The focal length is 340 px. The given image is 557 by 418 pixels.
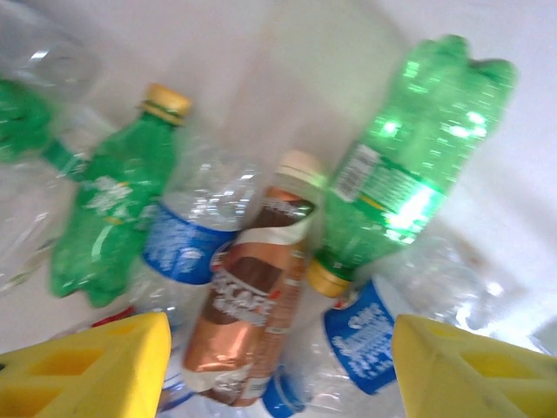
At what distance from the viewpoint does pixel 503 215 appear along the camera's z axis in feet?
0.72

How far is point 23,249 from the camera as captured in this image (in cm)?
24.8

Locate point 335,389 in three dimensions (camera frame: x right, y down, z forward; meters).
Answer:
(0.042, 0.129, 0.242)

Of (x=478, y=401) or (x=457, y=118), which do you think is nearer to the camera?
(x=478, y=401)

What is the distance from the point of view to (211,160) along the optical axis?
21.2 centimetres

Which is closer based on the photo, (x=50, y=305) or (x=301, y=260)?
(x=301, y=260)

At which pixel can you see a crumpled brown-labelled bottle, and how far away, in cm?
(252, 322), 20.1 cm

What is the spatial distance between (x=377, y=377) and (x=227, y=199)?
133mm

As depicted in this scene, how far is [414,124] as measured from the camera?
0.575ft

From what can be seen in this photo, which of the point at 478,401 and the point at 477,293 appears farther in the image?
the point at 477,293

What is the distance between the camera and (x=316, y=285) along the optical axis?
0.22 metres

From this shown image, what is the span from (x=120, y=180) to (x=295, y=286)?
131mm

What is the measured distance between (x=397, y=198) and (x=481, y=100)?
0.203 ft

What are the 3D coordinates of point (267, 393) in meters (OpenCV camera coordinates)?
(-0.006, 0.122, 0.226)

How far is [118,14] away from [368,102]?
0.699 ft

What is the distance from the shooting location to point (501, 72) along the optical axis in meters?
0.16

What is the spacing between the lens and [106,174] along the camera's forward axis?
219mm

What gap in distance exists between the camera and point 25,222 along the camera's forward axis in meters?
0.24
